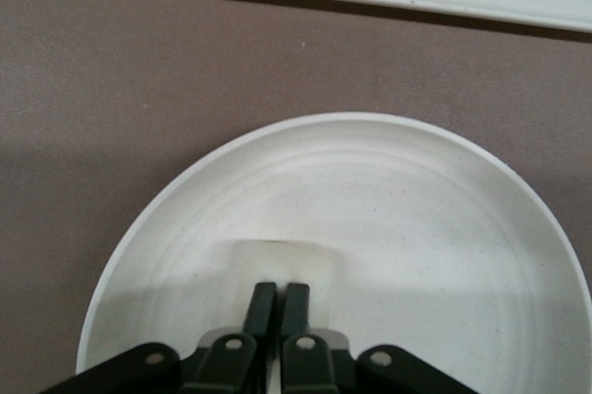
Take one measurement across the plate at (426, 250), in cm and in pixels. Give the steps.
Real size ≈ 17.3 cm
Opposite edges: (130, 229), (586, 289)
Size in the image = sqrt((586 - 130)^2 + (289 - 229)^2) = 460 px
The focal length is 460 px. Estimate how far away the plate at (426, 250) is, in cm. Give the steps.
Distance from the camera = focal length * real size / size in the image = 460 * 17.3 / 460 = 17.3 cm
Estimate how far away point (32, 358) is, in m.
0.18
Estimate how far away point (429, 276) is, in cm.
18.9
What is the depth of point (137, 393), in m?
0.10
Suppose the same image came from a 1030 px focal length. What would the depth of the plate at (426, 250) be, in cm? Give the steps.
Distance from the camera = focal length * real size / size in the image = 1030 * 17.3 / 460 = 38.7 cm
